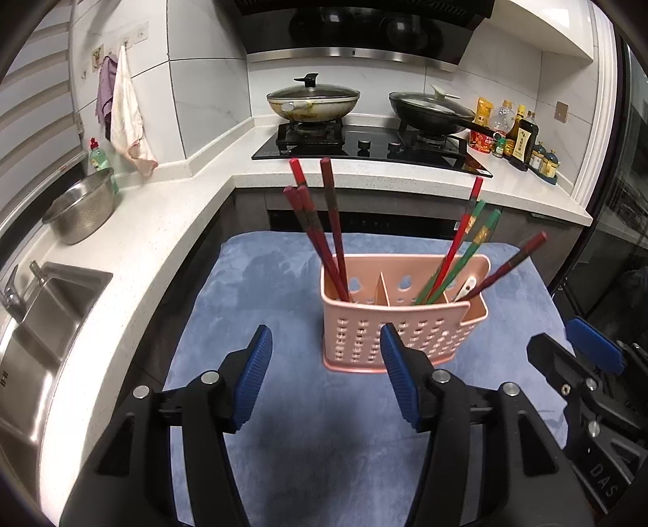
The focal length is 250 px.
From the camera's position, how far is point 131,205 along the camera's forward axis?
52.5 cm

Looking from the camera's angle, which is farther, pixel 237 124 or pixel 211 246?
pixel 237 124

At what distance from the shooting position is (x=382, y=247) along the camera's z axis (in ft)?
1.527

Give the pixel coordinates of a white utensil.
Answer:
(465, 289)

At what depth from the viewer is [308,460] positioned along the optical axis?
21.8cm

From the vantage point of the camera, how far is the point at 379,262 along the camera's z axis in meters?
0.250

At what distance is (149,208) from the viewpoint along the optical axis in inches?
19.69

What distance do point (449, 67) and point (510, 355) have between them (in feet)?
3.535

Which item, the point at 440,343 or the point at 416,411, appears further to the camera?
the point at 440,343

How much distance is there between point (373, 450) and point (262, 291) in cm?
28.9

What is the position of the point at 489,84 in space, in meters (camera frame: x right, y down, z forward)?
(0.783, -0.843, 0.750)

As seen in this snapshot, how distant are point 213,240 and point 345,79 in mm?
880

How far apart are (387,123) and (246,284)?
96.2 centimetres

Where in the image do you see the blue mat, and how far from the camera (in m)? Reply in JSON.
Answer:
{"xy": [283, 465], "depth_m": 0.212}

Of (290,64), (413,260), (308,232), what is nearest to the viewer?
(308,232)

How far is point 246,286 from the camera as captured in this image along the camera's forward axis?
403 mm

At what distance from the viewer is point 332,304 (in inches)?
8.08

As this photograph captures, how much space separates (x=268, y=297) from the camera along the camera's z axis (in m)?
0.389

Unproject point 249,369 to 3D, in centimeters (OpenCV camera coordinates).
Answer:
(-2.8, 4.0, 8.4)
